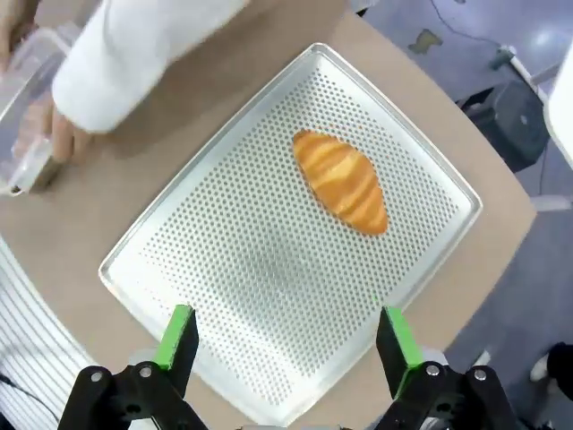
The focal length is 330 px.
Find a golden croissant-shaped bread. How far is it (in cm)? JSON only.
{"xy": [338, 172], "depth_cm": 33.1}
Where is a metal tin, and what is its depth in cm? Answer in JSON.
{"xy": [287, 287], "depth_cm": 37.5}
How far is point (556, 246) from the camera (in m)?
1.33
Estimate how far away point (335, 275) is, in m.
0.38
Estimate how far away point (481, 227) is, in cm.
38.9
